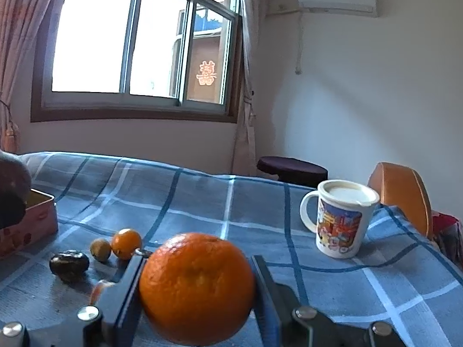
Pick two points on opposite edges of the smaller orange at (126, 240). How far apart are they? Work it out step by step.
Real span ≈ 3.8 cm
Edges: (115, 254), (136, 230)
Span in the image = sqrt((136 - 115)^2 + (254 - 230)^2) = 32 px
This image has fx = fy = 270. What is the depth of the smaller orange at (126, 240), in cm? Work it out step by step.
Depth = focal length * real span / span in the image = 270 * 3.8 / 32 = 32.1 cm
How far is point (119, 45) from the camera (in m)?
1.461
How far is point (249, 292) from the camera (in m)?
0.091
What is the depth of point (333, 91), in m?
2.106
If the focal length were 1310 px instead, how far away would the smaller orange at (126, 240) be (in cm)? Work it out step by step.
Depth = focal length * real span / span in the image = 1310 * 3.8 / 32 = 155.6 cm
